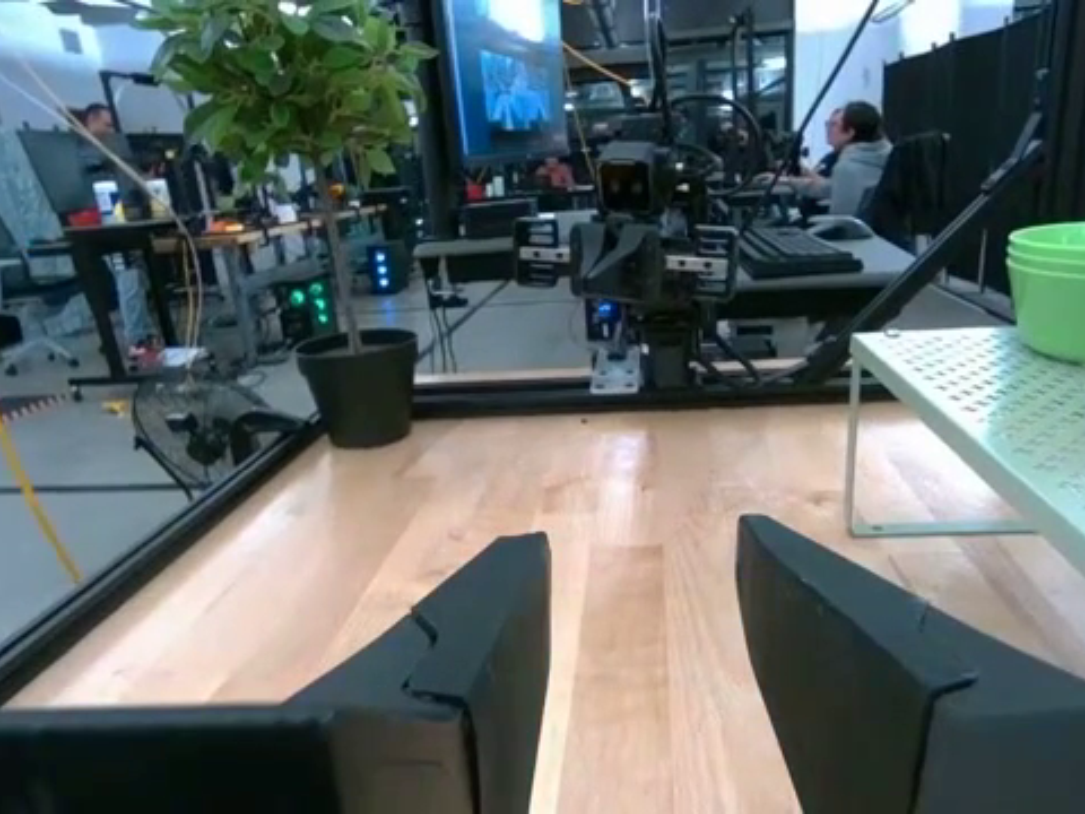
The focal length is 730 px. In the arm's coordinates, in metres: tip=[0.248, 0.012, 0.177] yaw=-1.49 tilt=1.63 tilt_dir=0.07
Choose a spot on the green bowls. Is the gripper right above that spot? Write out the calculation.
Green bowls: at (1083, 286)
Going straight down, the gripper lands: below the picture
Offset right in the picture: about 0.231 m
Offset up in the picture: about 0.243 m
Picture right, in the arm's axes = (cos(yaw), sin(yaw)) = (cos(-1.49), sin(-1.49)) = (0.081, -0.997)
Picture up, in the arm's axes = (-sin(yaw), cos(yaw)) = (0.997, 0.081)
Move = offset right * picture right + offset up * picture up = 0.231 * (0.081, -0.997) + 0.243 * (0.997, 0.081) = (0.261, -0.211) m
Target = tip + move = (0.248, 0.012) + (0.261, -0.211) = (0.509, -0.199) m
Distance to move = sqrt(0.261^2 + (-0.211)^2) = 0.336 m
Lined up (within 0.02 m)? 0.336 >= 0.02, so no
